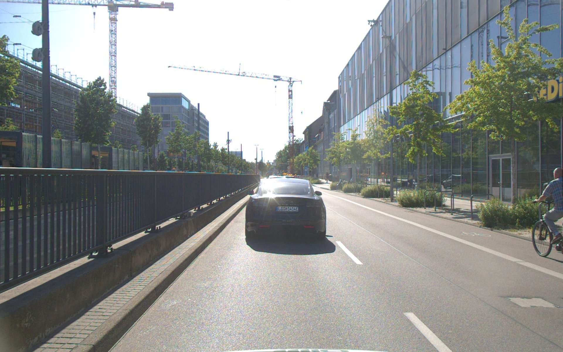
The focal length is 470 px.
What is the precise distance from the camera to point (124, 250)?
6273mm

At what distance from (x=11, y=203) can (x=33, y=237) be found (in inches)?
15.7

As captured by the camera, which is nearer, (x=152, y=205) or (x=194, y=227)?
(x=152, y=205)

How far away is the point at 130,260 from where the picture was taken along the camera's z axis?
6.18m

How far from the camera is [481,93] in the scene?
1570 cm

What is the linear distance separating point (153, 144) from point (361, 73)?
111 ft

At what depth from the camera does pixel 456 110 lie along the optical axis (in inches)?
648

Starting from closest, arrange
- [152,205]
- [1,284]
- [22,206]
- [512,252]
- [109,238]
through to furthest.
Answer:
1. [1,284]
2. [22,206]
3. [109,238]
4. [152,205]
5. [512,252]

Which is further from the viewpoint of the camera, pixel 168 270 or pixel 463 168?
pixel 463 168

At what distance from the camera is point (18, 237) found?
378cm

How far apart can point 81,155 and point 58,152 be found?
295cm

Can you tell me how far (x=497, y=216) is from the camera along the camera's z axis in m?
15.1

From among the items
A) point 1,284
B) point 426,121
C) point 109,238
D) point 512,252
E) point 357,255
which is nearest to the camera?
point 1,284

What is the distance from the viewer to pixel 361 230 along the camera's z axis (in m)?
13.6

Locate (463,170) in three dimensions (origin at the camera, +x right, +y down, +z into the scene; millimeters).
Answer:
(10667, -159, 28496)

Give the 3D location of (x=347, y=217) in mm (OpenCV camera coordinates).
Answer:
(2293, 1571, 17701)

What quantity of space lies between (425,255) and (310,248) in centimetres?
239

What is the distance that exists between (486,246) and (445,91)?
72.4ft

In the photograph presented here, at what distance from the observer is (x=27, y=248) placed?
3.96 metres

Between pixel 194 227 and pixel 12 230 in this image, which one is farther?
pixel 194 227

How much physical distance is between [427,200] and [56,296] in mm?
22588

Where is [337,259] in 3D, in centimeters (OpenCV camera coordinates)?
(97, 156, 901)

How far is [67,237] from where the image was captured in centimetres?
473
